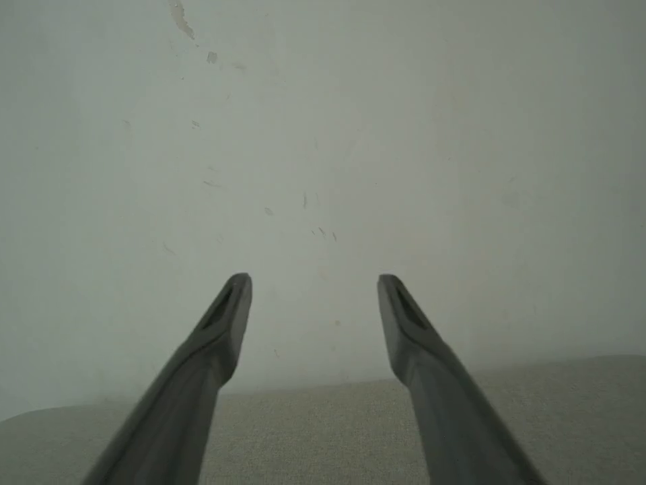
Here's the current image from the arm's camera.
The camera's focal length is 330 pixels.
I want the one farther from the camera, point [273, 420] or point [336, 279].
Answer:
point [336, 279]
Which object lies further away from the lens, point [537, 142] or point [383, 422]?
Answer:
point [537, 142]
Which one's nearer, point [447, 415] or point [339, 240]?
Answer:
point [447, 415]
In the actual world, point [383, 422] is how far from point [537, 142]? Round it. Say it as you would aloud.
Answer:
forty-one centimetres
